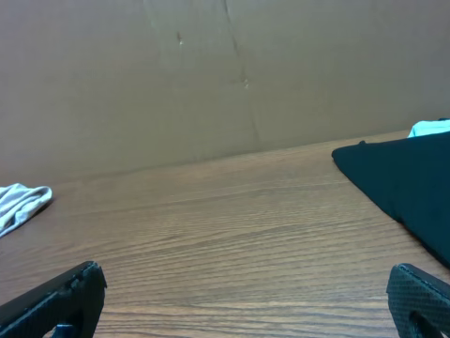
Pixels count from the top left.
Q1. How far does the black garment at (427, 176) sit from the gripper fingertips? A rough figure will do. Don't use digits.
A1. forty centimetres

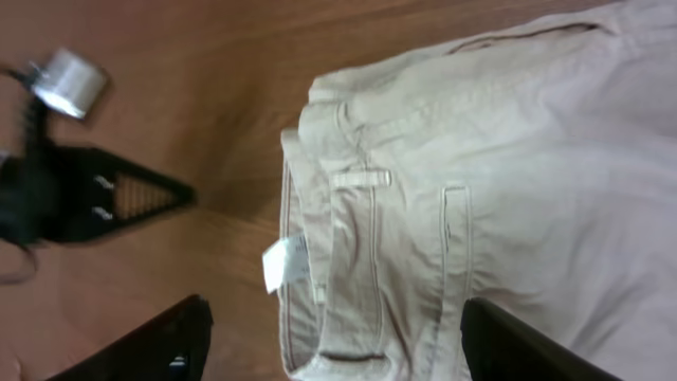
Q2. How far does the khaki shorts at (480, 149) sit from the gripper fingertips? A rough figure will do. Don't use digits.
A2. nineteen centimetres

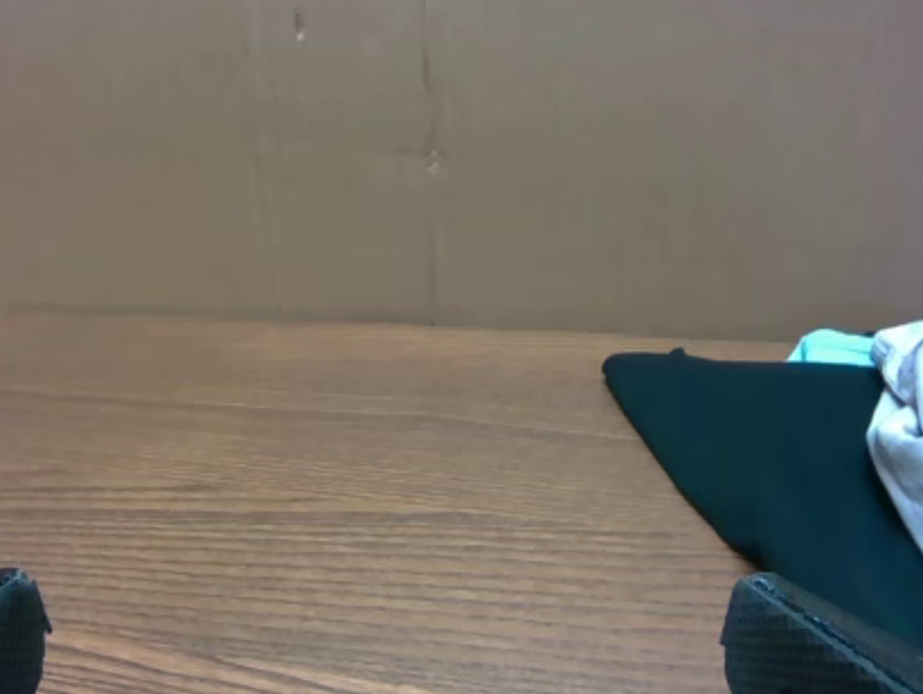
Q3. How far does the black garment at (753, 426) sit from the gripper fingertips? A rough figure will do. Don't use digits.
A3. forty-two centimetres

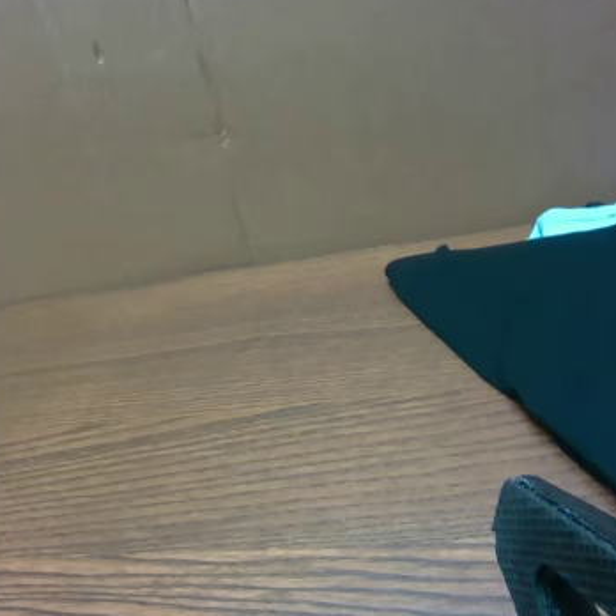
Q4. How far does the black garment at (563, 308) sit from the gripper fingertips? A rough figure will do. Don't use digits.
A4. forty centimetres

